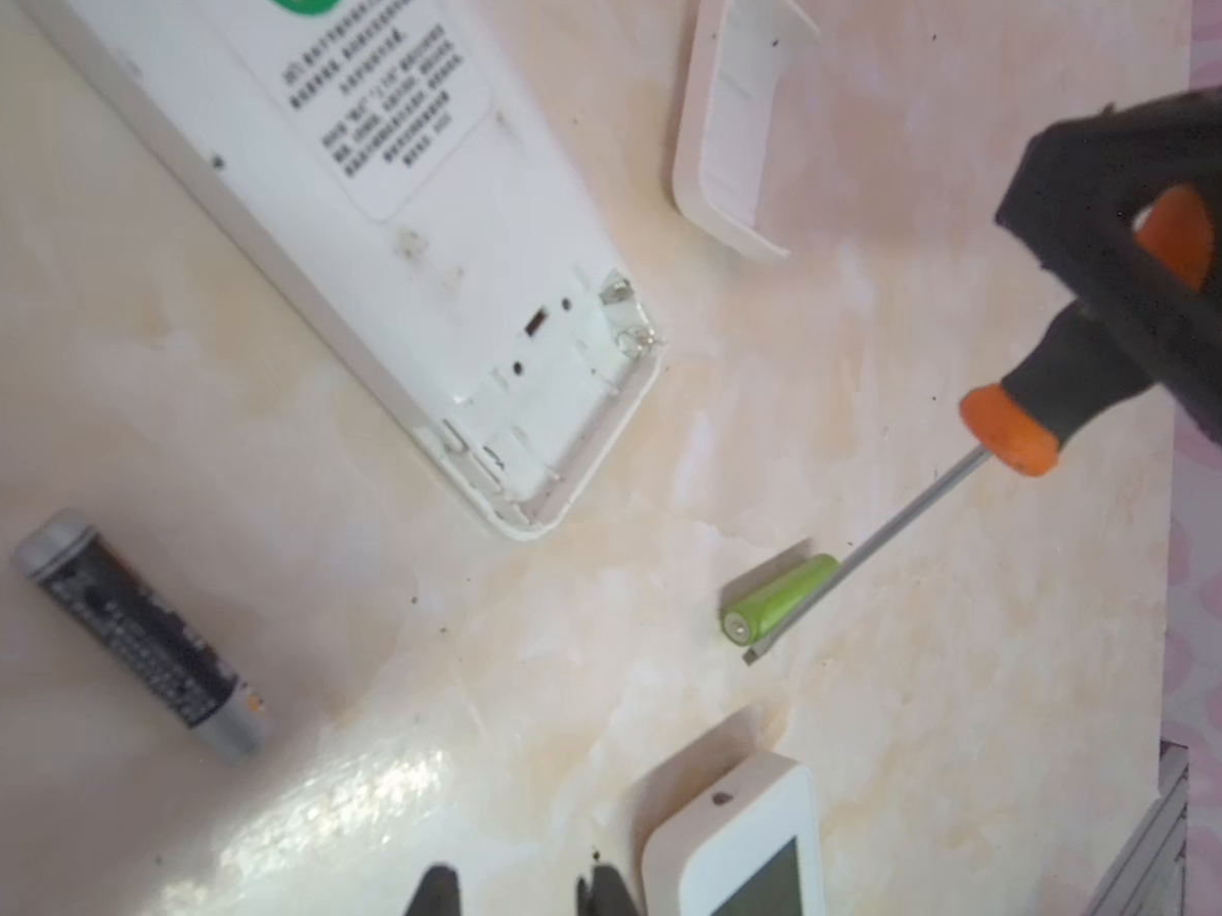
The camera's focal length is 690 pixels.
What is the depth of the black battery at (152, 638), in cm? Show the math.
Real span: about 4.2 cm
Opposite edges: (36, 530), (261, 739)
Span in the image = sqrt((261 - 36)^2 + (739 - 530)^2) = 307 px
Depth = focal length * real span / span in the image = 690 * 4.2 / 307 = 9.4 cm
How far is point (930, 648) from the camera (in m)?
0.25
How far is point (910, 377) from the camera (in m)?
0.23
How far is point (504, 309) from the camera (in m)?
0.12
